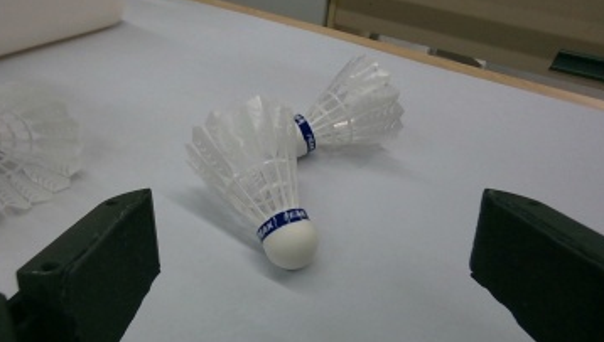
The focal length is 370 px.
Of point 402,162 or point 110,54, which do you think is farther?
point 110,54

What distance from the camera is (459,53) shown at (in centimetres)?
136.9

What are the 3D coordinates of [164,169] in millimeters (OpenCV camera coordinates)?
(-85, -1, 223)

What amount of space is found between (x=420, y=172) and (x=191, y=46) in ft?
0.893

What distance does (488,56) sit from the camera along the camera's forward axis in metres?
1.329

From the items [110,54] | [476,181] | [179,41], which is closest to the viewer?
[476,181]

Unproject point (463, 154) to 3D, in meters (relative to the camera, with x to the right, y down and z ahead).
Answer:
(0.117, -0.012, 0.274)

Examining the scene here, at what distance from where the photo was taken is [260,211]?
0.566 feet

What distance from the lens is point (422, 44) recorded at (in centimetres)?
140.9

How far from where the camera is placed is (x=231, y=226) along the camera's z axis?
0.192m

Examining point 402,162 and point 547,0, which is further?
point 547,0

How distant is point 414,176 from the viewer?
0.246 meters

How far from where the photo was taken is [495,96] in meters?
0.360

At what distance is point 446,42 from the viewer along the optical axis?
1.369 m

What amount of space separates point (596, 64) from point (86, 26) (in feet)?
4.657

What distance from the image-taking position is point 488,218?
88 mm

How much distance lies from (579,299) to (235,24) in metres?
0.456

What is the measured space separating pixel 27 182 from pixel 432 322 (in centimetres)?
22.1

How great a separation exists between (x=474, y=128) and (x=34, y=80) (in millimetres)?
365

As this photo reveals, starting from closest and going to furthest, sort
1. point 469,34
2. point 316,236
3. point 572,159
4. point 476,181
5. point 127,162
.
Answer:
point 316,236 → point 127,162 → point 476,181 → point 572,159 → point 469,34

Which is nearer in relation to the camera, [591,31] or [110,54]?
[110,54]

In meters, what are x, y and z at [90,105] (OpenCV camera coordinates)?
(-0.162, -0.050, 0.272)

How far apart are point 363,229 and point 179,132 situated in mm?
145
